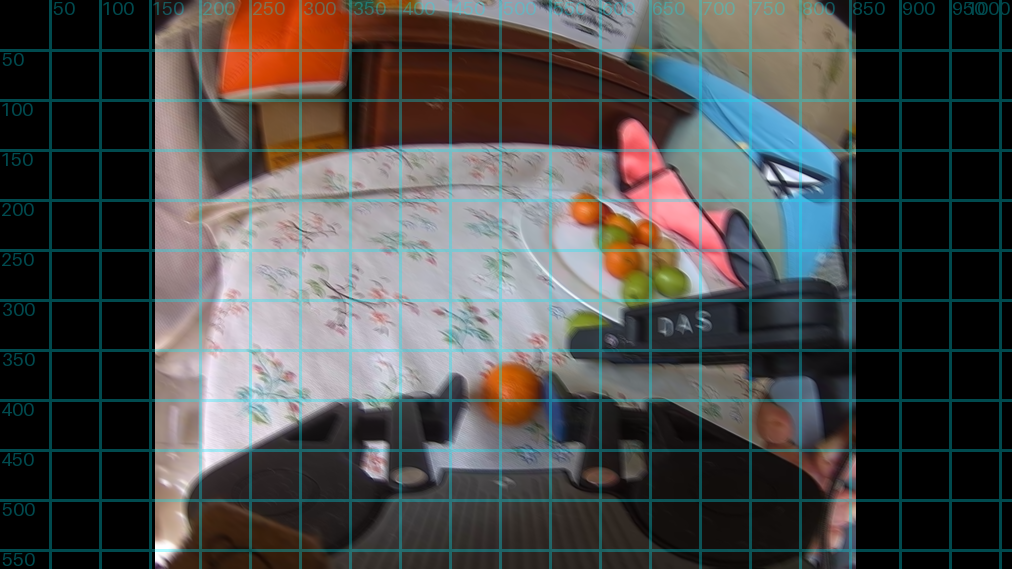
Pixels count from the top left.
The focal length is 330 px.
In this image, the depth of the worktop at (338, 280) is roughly 20 cm.
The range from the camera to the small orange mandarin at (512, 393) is 14 cm.
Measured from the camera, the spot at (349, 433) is 7 cm away.
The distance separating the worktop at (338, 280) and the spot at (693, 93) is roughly 56 cm.
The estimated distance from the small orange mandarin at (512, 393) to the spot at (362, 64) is 34 cm.
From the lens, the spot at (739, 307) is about 9 cm away.
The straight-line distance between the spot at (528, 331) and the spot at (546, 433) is 7 cm.
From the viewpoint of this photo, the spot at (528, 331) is 22 cm away.
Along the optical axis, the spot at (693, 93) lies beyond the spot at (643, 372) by 18 cm.
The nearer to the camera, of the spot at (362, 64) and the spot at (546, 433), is the spot at (546, 433).
